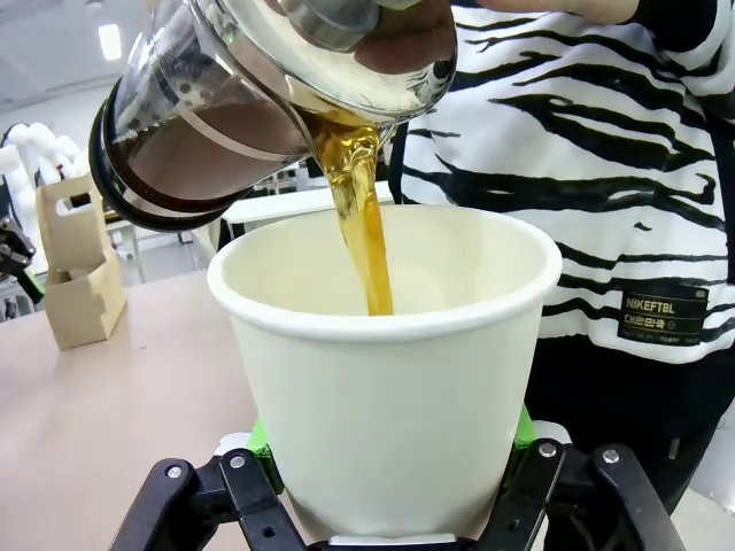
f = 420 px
(1) distance camera the spot at pixel (40, 229)
Measure in cm. No need to be exact.
Solution: 46 cm
(2) distance camera the spot at pixel (99, 55)
Measure in cm. No need to be exact.
Solution: 357 cm
(3) distance camera the spot at pixel (253, 207)
Measure in cm. No need to be exact.
Solution: 168 cm
(4) distance camera the spot at pixel (68, 261)
Measure in cm. No need to be exact.
Solution: 52 cm
(5) distance camera the spot at pixel (29, 414)
Measure in cm. No need to be exact.
Solution: 31 cm
(6) distance camera the spot at pixel (98, 245)
Measure in cm. No need to be exact.
Solution: 53 cm
(7) How far into the scene is the spot at pixel (199, 420), counting from the camera in cm? No need to be exact.
Solution: 32 cm
(8) What is the Euclidean distance between the spot at pixel (99, 55) and the spot at pixel (199, 420) in cm? No need to be exact.
Solution: 519 cm
